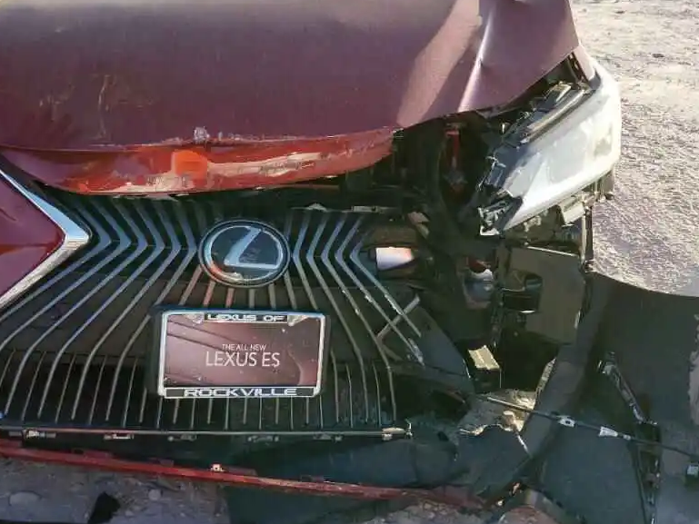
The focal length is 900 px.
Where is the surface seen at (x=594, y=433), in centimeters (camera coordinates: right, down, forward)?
(55, 38, 209)

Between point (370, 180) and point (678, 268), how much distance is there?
5.70ft

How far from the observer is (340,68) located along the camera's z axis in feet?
6.00

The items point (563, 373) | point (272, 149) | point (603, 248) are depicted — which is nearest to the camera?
point (272, 149)

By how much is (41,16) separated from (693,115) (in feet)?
12.7

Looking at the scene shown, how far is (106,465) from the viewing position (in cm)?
187

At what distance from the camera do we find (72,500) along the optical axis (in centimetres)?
217

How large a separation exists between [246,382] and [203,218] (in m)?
0.35

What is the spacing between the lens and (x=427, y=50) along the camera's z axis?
6.27ft

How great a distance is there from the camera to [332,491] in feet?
6.31

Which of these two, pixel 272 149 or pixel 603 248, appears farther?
pixel 603 248

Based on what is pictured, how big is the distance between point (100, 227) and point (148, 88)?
0.29 m

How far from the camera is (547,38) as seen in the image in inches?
82.6

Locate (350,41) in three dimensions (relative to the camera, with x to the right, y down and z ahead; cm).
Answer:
(0, -47, 190)

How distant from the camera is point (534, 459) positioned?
2.07m

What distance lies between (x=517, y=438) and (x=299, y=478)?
20.0 inches

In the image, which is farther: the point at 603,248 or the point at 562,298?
the point at 603,248

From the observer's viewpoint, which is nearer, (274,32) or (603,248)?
(274,32)

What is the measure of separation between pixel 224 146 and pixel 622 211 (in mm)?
2461

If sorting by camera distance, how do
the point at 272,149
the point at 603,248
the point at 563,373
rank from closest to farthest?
1. the point at 272,149
2. the point at 563,373
3. the point at 603,248

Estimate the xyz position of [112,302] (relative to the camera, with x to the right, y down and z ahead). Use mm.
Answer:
(-474, 82, 1777)

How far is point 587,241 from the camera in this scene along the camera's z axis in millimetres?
2229

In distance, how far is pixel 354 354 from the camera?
6.39 feet
